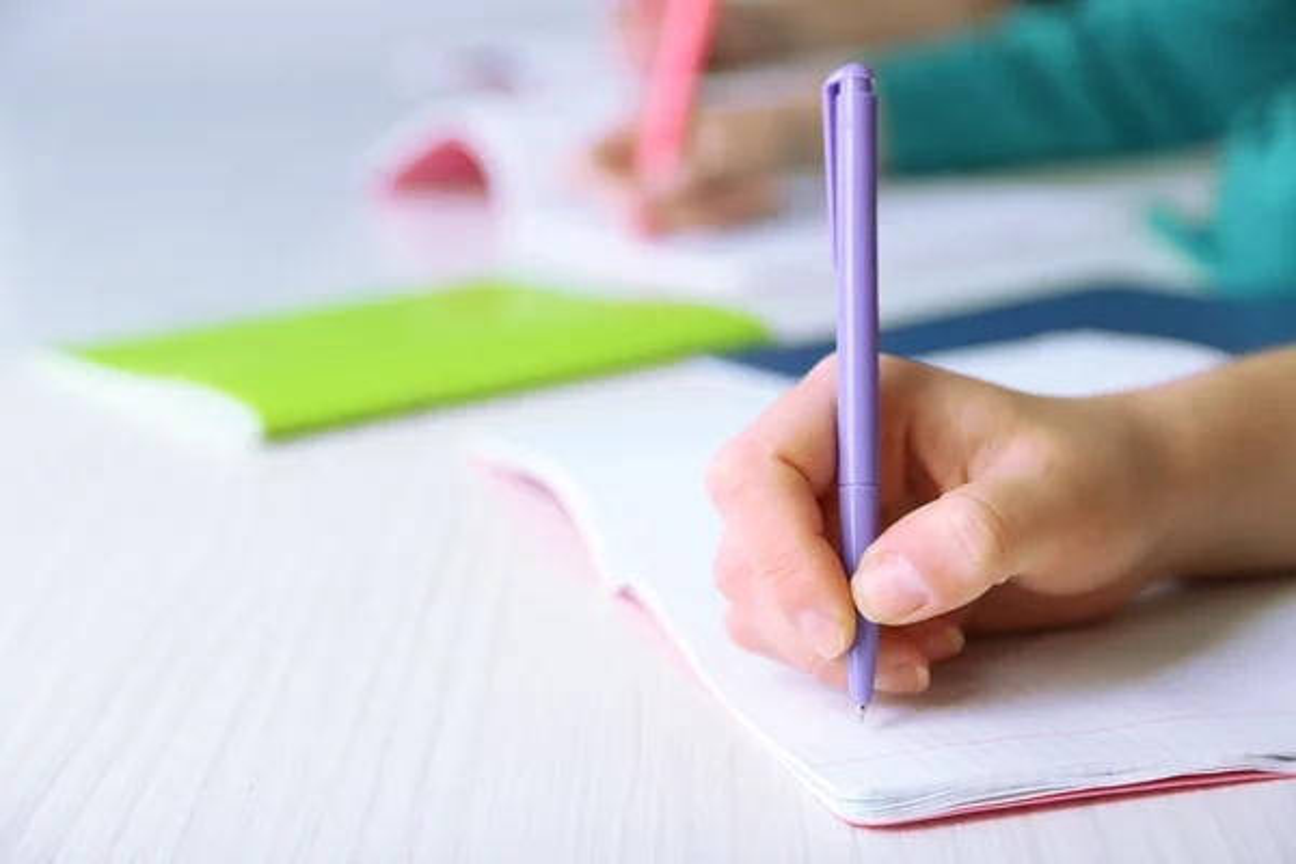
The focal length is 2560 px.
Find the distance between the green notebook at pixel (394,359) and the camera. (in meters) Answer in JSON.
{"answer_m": 0.81}
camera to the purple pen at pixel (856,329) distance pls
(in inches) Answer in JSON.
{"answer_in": 19}
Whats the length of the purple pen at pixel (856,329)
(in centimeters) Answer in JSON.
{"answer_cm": 12}
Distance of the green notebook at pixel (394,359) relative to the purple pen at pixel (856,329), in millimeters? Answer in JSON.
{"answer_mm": 348}
